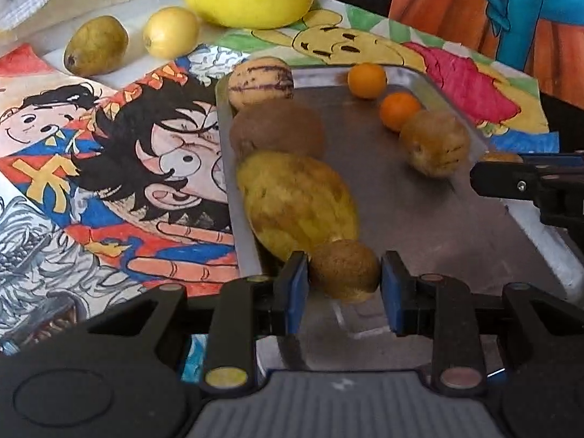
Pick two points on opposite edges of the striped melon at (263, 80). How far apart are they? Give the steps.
Actual size ≈ 5.1 cm
Endpoints: (227, 89), (292, 74)
Apparent size = √((292 − 227)² + (89 − 74)²) = 67 px
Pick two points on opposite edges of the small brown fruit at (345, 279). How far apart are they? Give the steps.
Actual size ≈ 2.3 cm
Endpoints: (345, 240), (345, 301)
Apparent size = 301 − 240 = 61 px
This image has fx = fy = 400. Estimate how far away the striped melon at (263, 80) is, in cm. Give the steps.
Distance = focal length × actual size ÷ apparent size = 400 × 5.1 ÷ 67 = 30.4 cm
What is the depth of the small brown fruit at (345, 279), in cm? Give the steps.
Distance = focal length × actual size ÷ apparent size = 400 × 2.3 ÷ 61 = 15.1 cm
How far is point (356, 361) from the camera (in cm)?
16.5
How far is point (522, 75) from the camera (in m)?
0.52
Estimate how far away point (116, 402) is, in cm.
4.7
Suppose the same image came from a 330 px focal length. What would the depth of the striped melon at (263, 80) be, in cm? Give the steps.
Distance = focal length × actual size ÷ apparent size = 330 × 5.1 ÷ 67 = 25.1 cm
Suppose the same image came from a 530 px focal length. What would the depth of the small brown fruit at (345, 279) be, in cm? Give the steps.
Distance = focal length × actual size ÷ apparent size = 530 × 2.3 ÷ 61 = 20.0 cm
